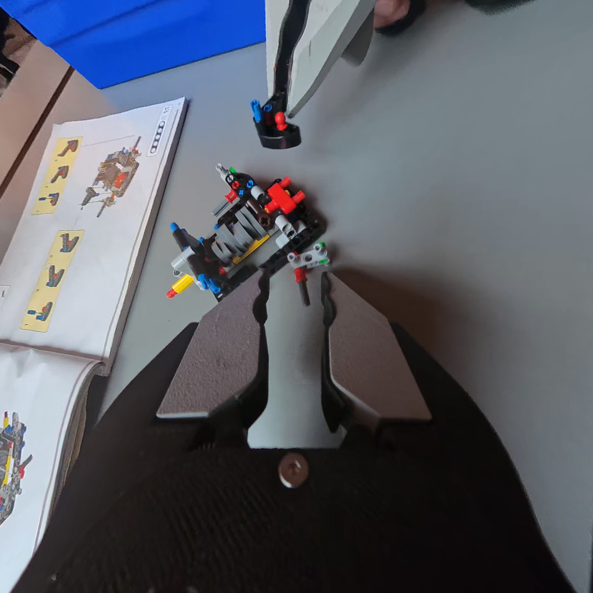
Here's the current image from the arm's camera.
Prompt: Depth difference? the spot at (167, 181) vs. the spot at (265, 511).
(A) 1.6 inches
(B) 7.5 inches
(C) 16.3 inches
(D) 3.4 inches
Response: B

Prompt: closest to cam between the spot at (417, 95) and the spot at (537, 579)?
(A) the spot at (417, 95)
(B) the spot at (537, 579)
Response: B

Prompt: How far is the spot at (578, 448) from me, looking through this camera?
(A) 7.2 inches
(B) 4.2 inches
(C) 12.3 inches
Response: B

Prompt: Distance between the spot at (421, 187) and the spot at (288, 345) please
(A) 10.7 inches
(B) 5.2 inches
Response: B

